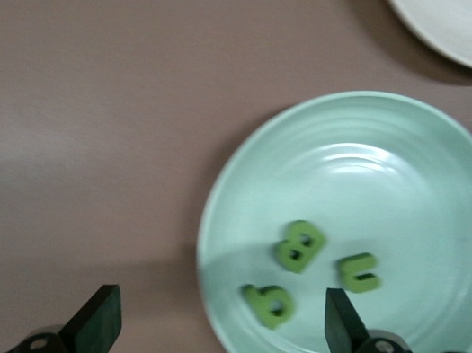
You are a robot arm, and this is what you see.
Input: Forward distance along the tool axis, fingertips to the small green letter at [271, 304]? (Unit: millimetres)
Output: 60 mm.
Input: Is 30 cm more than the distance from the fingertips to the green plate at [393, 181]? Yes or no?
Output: yes
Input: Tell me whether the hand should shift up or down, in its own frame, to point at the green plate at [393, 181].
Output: In the tool frame, pointing straight at the green plate at [393, 181] requires the gripper to move up.
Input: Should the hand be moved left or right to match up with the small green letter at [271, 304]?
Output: The answer is right.
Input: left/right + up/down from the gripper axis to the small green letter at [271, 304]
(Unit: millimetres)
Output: It's 27 mm to the right and 29 mm down in the gripper's frame.
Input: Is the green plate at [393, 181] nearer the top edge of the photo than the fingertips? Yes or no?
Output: Yes.
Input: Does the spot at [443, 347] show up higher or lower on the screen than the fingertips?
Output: In the frame, the spot at [443, 347] appears lower than the fingertips.
